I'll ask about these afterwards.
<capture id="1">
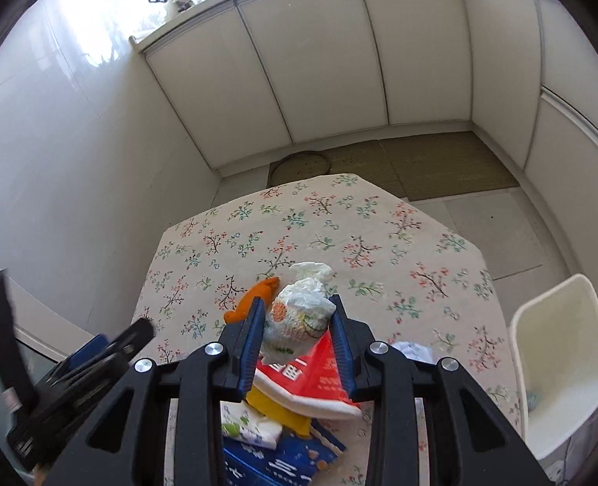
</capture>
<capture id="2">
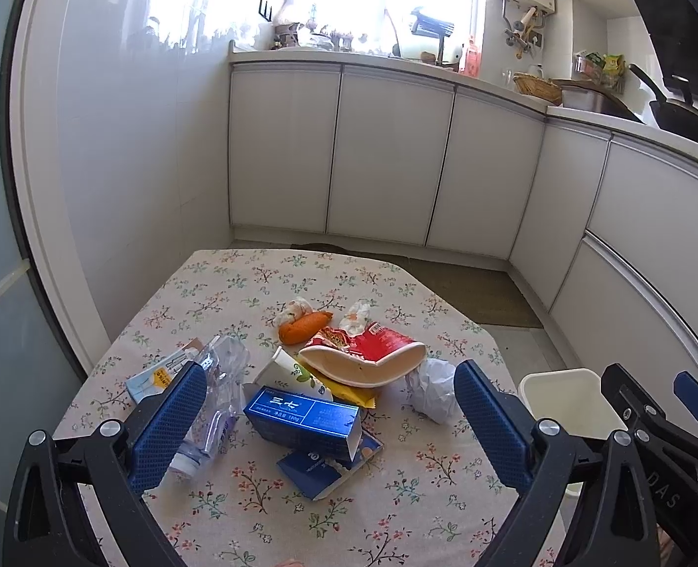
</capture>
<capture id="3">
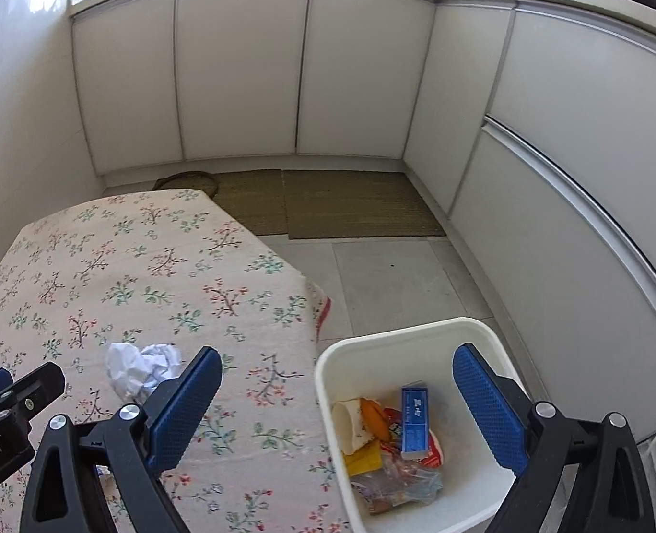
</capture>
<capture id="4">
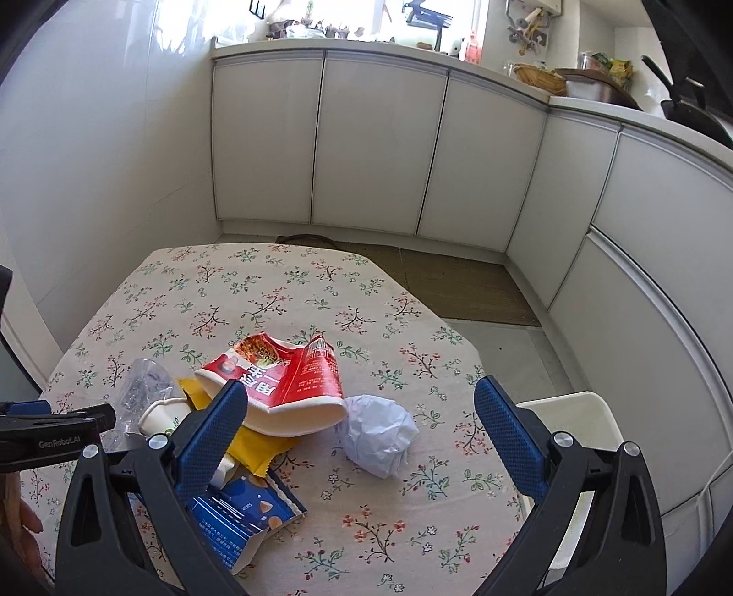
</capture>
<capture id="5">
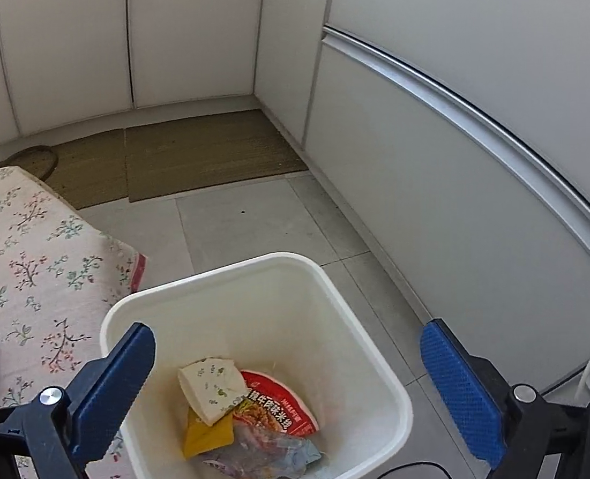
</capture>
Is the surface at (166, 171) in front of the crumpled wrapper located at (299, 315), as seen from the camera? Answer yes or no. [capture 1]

no

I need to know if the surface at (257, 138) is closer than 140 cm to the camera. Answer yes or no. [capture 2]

yes

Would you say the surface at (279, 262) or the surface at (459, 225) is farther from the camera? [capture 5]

My answer is the surface at (459, 225).

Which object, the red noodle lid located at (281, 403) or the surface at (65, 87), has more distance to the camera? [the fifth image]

The surface at (65, 87) is more distant.

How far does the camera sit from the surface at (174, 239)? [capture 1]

Looks like 48.0 cm.

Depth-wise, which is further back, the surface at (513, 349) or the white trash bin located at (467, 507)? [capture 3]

It would be the surface at (513, 349).

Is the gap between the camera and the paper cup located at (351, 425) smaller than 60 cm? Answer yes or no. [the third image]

yes

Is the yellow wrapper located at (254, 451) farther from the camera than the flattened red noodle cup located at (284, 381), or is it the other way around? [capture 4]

The flattened red noodle cup.

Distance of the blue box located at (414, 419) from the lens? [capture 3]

About 38.1 cm from the camera.

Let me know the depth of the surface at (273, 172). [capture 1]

It's 98.9 cm away.

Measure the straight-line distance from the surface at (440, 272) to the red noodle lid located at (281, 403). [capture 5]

Estimated: 30.9 cm.

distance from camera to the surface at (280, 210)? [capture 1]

Estimated at 41.2 cm.

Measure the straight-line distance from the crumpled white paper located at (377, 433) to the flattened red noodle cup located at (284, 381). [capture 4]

It comes to 9.9 cm.

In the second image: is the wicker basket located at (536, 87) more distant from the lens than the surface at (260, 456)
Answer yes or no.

yes

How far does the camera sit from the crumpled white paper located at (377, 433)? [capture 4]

It's about 20.8 cm away.

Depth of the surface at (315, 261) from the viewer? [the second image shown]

About 61.2 cm from the camera.

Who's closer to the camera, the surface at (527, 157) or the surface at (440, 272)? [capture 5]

The surface at (527, 157), it seems.

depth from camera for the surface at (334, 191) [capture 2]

110.0 cm.

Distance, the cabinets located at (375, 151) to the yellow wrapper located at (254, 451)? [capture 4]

I'd say 92.1 cm.

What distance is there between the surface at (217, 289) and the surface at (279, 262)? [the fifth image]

6.8 cm

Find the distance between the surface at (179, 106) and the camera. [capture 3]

Its depth is about 77.5 cm.

